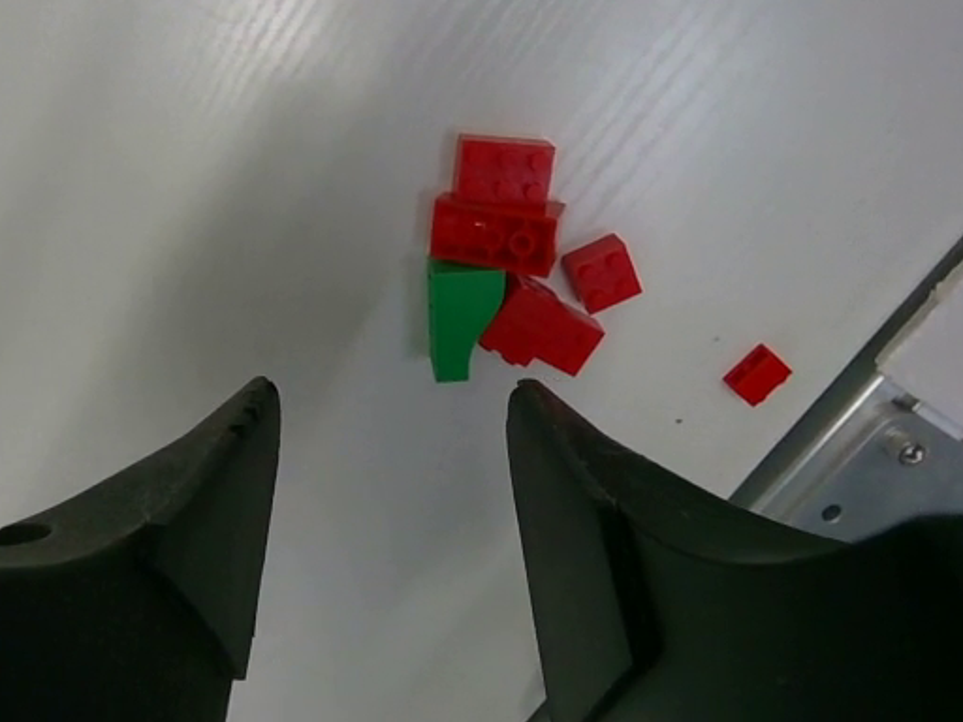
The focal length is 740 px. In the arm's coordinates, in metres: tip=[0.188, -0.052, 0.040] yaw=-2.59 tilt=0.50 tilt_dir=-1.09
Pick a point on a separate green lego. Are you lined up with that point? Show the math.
Separate green lego: pixel (465, 294)
Where the gripper would land: (385, 291)
Gap right in the picture ≈ 0.020 m
Gap up in the picture ≈ 0.004 m
Picture right, in the arm's axes = (cos(yaw), sin(yaw)) = (cos(-2.59), sin(-2.59)) = (-0.852, -0.524)
Picture up, in the arm's axes = (-sin(yaw), cos(yaw)) = (0.524, -0.852)
Move = gap right · picture right + gap up · picture up = 0.020 · (-0.852, -0.524) + 0.004 · (0.524, -0.852) = (-0.015, -0.014) m
New position = tip + move = (0.188, -0.052) + (-0.015, -0.014) = (0.173, -0.066) m
Distance to move = √((-0.015)² + (-0.014)²) = 0.021 m
Lined up (within 0.02 m)? 0.021 ≥ 0.02, so no
